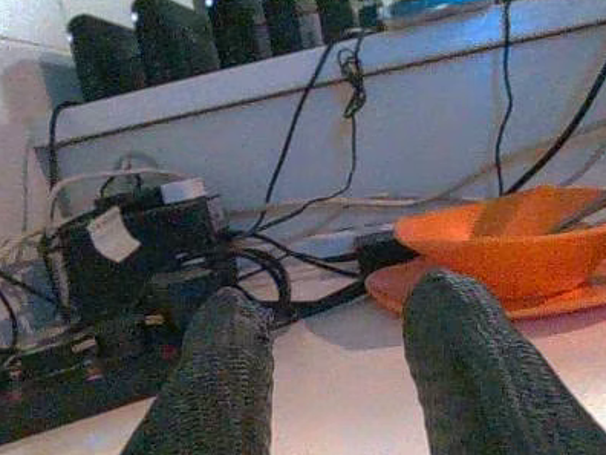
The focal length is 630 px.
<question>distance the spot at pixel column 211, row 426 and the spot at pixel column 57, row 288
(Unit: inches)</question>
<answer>about 24.5 inches</answer>
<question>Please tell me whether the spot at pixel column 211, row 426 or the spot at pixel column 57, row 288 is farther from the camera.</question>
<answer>the spot at pixel column 57, row 288</answer>
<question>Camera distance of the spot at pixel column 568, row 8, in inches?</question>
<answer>about 23.1 inches</answer>
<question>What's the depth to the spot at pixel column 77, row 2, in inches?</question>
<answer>about 34.3 inches</answer>
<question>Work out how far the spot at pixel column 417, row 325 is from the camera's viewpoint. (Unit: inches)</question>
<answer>about 3.8 inches</answer>
